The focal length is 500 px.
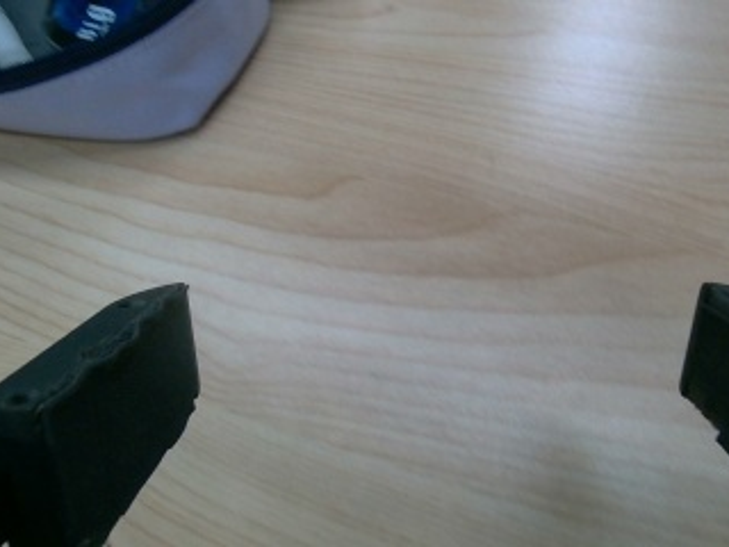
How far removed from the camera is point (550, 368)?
0.133 meters

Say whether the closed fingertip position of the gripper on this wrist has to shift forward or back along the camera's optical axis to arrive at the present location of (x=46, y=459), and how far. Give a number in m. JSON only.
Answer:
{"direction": "back", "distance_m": 0.053}

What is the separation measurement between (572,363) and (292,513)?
0.273 feet

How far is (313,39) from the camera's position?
20.9cm

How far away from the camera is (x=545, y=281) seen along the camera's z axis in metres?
0.146

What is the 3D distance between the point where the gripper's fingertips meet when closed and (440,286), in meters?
0.037

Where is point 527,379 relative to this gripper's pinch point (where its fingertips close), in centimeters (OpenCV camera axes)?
(2.8, 2.2, 2.1)

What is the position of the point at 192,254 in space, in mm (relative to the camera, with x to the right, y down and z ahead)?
(-55, -6, 162)

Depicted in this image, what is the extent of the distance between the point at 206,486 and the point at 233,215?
84mm

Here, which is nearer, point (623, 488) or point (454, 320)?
point (623, 488)

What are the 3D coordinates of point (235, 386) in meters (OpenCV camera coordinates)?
(-0.035, 0.031, 0.140)

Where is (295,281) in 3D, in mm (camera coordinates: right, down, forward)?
(-21, 2, 154)

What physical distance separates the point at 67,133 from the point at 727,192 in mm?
227

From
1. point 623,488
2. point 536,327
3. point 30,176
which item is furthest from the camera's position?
point 30,176

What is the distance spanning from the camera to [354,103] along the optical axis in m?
0.189

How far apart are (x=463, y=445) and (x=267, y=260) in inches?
3.17

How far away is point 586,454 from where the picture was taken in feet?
0.400

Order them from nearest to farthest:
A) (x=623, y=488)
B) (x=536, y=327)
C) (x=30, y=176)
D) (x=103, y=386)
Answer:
(x=103, y=386) → (x=623, y=488) → (x=536, y=327) → (x=30, y=176)

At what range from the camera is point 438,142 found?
0.176 metres

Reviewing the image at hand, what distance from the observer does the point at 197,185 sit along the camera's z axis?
176 mm

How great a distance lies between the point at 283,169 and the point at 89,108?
0.215 ft

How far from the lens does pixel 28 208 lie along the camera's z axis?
0.179 m

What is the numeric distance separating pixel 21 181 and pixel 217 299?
0.094 metres

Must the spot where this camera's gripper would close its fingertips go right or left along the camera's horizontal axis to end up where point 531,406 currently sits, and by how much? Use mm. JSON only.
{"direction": "right", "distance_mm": 28}

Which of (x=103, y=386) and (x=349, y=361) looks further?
(x=349, y=361)

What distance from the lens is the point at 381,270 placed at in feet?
0.501
